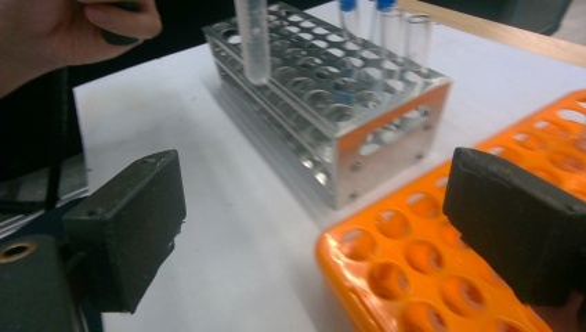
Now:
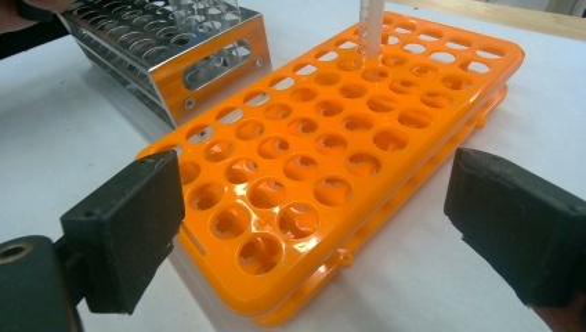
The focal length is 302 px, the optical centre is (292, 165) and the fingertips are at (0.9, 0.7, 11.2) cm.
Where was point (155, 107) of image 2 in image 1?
[315, 167]
